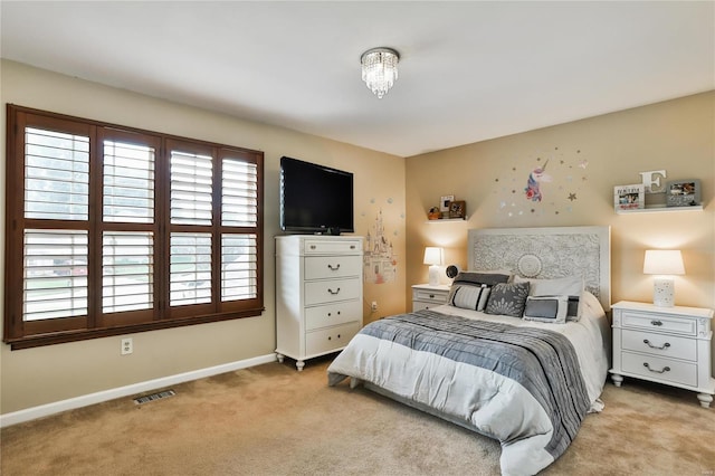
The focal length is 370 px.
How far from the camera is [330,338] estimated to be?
3.71 metres

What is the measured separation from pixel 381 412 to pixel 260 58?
2569mm

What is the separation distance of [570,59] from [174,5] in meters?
2.44

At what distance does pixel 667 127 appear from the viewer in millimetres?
3197

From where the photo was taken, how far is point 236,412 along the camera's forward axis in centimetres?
263

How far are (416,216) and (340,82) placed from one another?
2657mm

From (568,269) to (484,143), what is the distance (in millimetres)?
1721

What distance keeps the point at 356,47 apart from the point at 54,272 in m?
2.56

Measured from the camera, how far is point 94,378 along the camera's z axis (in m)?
2.78

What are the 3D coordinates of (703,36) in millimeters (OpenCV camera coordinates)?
(2056, -1199, 2211)

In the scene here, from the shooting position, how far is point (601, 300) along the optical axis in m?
3.46

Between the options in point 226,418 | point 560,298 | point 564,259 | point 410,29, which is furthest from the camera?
point 564,259

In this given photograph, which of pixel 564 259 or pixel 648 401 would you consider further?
pixel 564 259

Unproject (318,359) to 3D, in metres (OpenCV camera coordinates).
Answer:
(-0.40, 1.25, 3.83)

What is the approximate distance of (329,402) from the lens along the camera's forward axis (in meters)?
2.79

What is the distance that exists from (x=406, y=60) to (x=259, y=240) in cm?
215

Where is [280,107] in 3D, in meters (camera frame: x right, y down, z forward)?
(-0.70, -1.18, 3.38)

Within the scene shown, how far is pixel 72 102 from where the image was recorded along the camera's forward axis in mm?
2717

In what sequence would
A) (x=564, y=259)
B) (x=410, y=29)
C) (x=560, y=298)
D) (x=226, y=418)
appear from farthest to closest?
(x=564, y=259) > (x=560, y=298) > (x=226, y=418) > (x=410, y=29)

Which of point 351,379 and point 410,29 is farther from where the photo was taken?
point 351,379

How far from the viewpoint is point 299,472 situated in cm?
195

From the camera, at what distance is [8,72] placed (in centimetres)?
248

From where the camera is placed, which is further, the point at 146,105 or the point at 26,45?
the point at 146,105
